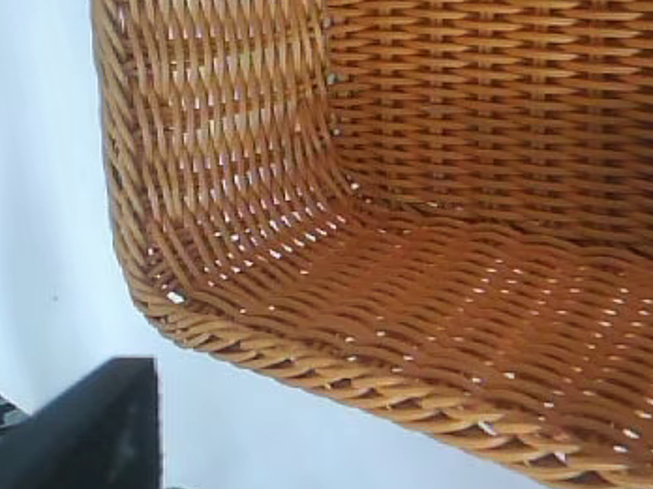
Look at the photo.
which nearer the spot at pixel (426, 268) or the spot at pixel (535, 371) = The spot at pixel (535, 371).
the spot at pixel (85, 163) camera range = 53 centimetres.
the spot at pixel (383, 248) camera range = 34 centimetres.
the spot at pixel (85, 163) to the spot at pixel (599, 53) dist = 33 centimetres.
